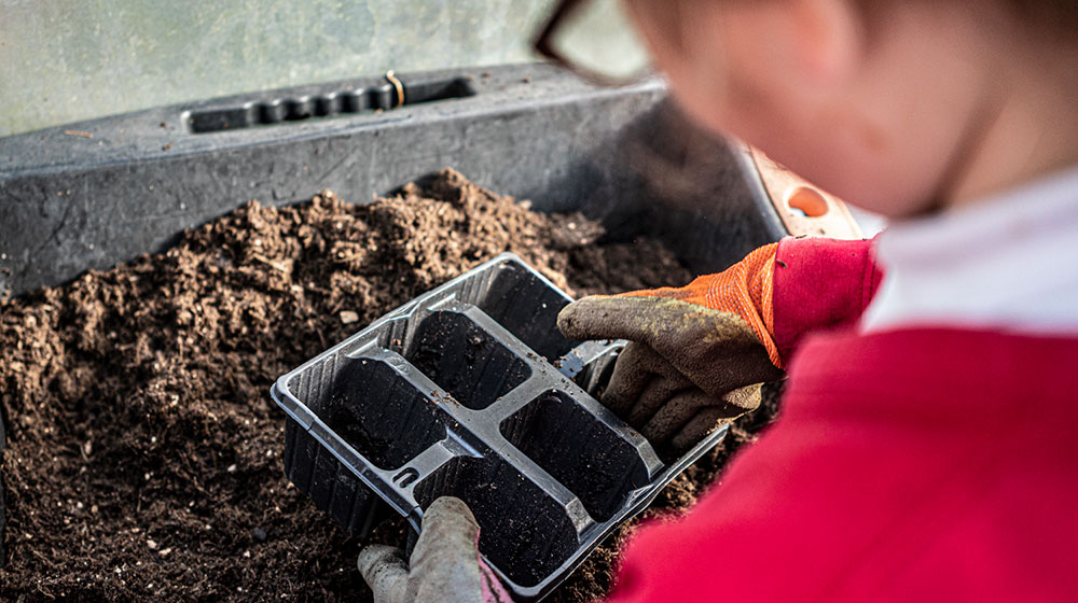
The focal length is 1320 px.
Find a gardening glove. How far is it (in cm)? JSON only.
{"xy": [687, 349], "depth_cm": 78.1}
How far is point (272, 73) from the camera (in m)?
1.025
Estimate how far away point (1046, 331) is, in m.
0.491
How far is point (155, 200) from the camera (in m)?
0.912
